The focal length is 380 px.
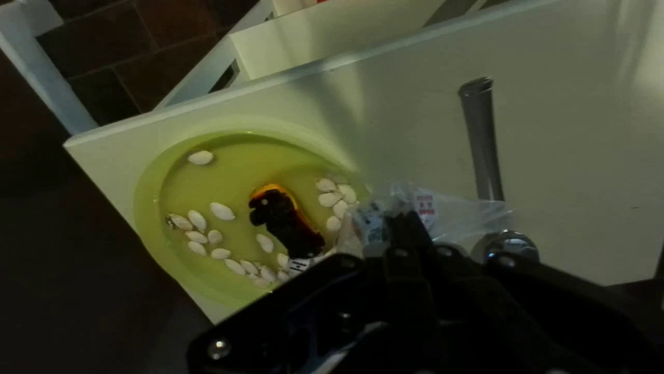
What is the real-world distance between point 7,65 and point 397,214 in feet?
3.78

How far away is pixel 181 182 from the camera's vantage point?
11.12 inches

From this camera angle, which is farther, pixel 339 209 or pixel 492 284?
pixel 339 209

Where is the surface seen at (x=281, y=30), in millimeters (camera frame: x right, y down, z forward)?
(-77, -232, 556)

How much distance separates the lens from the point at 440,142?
0.26 m

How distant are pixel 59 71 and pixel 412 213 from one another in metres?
1.23

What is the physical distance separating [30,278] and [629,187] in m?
1.06

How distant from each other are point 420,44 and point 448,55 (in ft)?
0.06

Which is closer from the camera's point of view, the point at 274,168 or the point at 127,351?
the point at 274,168

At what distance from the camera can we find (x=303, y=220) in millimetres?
280

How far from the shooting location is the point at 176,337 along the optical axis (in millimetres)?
1193

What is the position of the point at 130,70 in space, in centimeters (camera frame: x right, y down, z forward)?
(-55.6, -32.5, 104.1)

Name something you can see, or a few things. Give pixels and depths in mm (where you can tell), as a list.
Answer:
- bag (448, 210)
- worktop (570, 156): 260 mm

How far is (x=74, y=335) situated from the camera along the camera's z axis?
898mm

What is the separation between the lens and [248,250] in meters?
0.32

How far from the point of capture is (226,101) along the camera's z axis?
24.8 cm

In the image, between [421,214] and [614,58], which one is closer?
[421,214]

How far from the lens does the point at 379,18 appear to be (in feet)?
1.76
